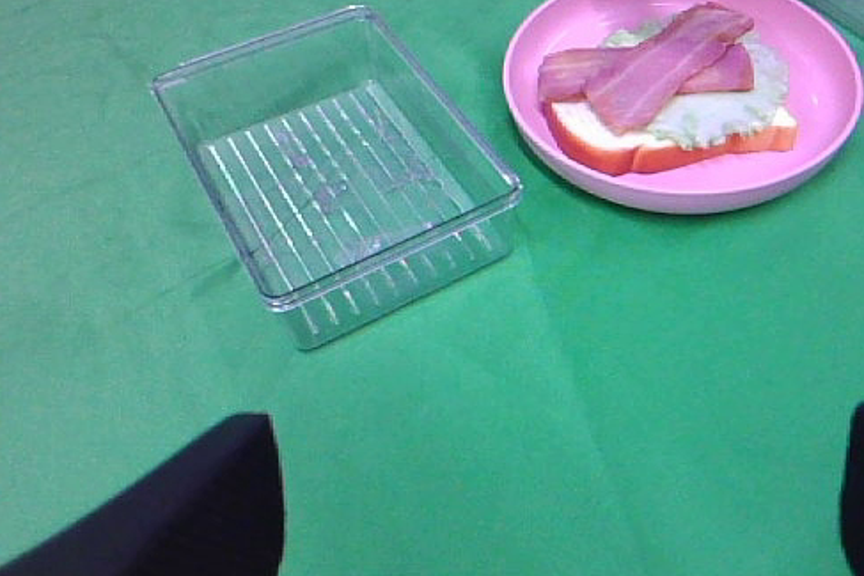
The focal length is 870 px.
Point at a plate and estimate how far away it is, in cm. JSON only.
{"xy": [604, 4], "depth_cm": 58.1}
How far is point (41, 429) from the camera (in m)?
0.401
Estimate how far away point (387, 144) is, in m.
0.523
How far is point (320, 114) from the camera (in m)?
0.541
